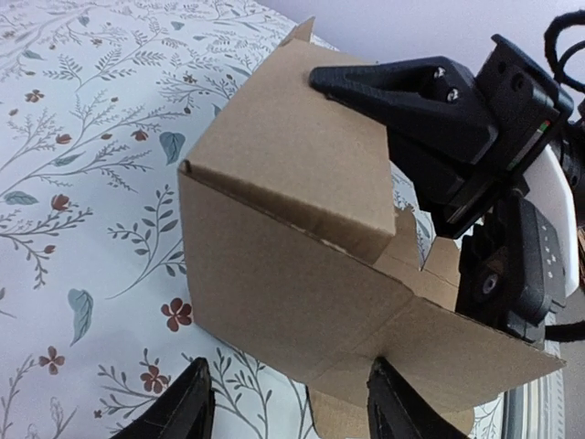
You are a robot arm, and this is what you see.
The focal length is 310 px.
Compare the depth of the spot at (148, 404) and the spot at (165, 243). Which is farther?

Farther: the spot at (165, 243)

Depth estimate for the spot at (365, 327), please.

The depth is 89 millimetres.

What distance separates the spot at (315, 133) from the camera?

Its depth is about 101 millimetres.

nearer the camera? the spot at (484, 51) or the spot at (494, 199)

I'd say the spot at (494, 199).

